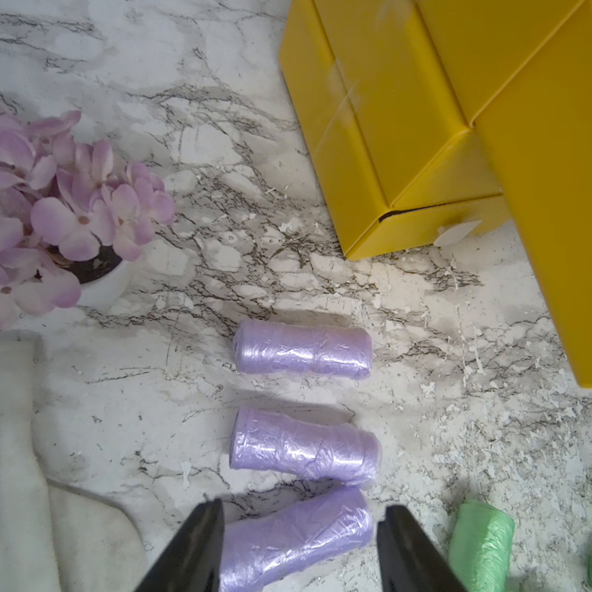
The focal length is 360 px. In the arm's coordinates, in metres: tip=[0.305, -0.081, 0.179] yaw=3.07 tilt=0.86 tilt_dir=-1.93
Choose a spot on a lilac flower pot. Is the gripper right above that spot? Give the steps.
Lilac flower pot: at (39, 203)
Spot straight below the gripper: (220, 477)
Error right in the picture ≈ -0.095 m
Error up in the picture ≈ 0.105 m
Picture right, in the arm's axes = (cos(yaw), sin(yaw)) = (cos(3.07), sin(3.07)) = (-0.997, 0.072)
Picture up, in the arm's axes = (-sin(yaw), cos(yaw)) = (-0.072, -0.997)
Move = error right * picture right + error up * picture up = -0.095 * (-0.997, 0.072) + 0.105 * (-0.072, -0.997) = (0.087, -0.112) m
Target = tip + move = (0.305, -0.081) + (0.087, -0.112) = (0.392, -0.193) m
Distance to move = sqrt(0.087^2 + (-0.112)^2) = 0.142 m
Lined up (within 0.02 m)? 0.142 >= 0.02, so no
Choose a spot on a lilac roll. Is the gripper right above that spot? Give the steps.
Lilac roll: at (296, 542)
Spot straight below the gripper: (220, 477)
Error right in the picture ≈ 0.045 m
Error up in the picture ≈ -0.034 m
Picture right, in the arm's axes = (cos(yaw), sin(yaw)) = (cos(3.07), sin(3.07)) = (-0.997, 0.072)
Picture up, in the arm's axes = (-sin(yaw), cos(yaw)) = (-0.072, -0.997)
Move = error right * picture right + error up * picture up = 0.045 * (-0.997, 0.072) + (-0.034) * (-0.072, -0.997) = (-0.042, 0.037) m
Target = tip + move = (0.305, -0.081) + (-0.042, 0.037) = (0.263, -0.044) m
Distance to move = sqrt((-0.042)^2 + 0.037^2) = 0.056 m
Lined up (within 0.02 m)? 0.056 >= 0.02, so no
